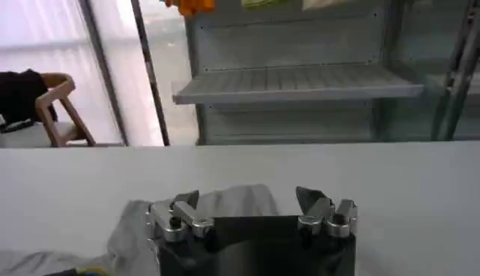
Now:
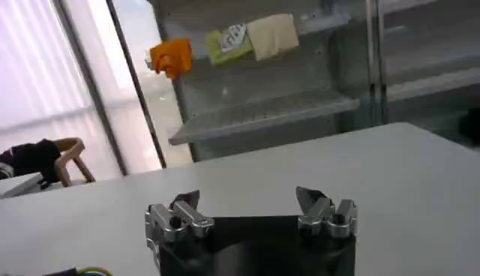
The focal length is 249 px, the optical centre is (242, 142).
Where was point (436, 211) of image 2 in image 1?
out of view
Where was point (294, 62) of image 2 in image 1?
[341, 22]
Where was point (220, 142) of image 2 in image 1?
[232, 107]
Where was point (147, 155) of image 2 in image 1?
[146, 107]
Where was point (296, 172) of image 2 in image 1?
[388, 210]
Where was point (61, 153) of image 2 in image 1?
[48, 88]
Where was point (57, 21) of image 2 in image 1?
out of view
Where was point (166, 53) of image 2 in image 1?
out of view
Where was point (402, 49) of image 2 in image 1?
out of view
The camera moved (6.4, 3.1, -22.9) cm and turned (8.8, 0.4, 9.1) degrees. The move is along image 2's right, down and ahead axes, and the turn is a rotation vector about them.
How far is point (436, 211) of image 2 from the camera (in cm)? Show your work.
Match in image 1: out of view, so can't triangulate
Depth by eye ≈ 30.8 cm
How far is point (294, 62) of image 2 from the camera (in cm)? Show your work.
Match in image 1: (341, 22)
Lens distortion: small
Corrected for the turn = (341, 22) rotated by (-8.8, -0.4, -9.1) degrees = (317, 54)
Parallax in x = 317 − 294 = 23 px
Pixels from centre = 317 − 242 = 75 px
Depth = (focal length × move right − pixels from centre × move ahead) / parallax = (249 × 6.4 − 75 × (-22.9)) / 23 = (1593.6 − (-1717.5)) / 23 = 3311.1 / 23 = 144.0 cm
